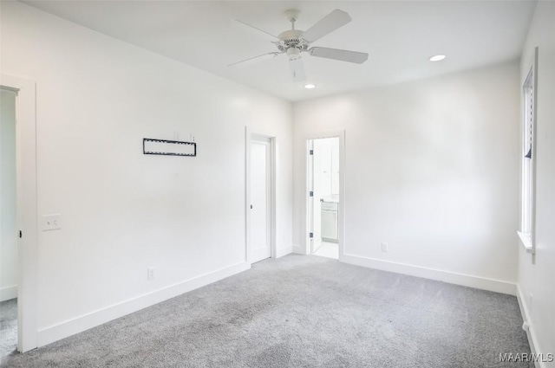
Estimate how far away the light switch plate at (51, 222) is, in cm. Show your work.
Edge pixels: (41, 222), (61, 222)
Actual size ≈ 16.4 cm
Apparent size = 61 − 41 = 20 px
Focal length ≈ 290 px
Depth = focal length × actual size ÷ apparent size = 290 × 16.4 ÷ 20 = 237.8 cm
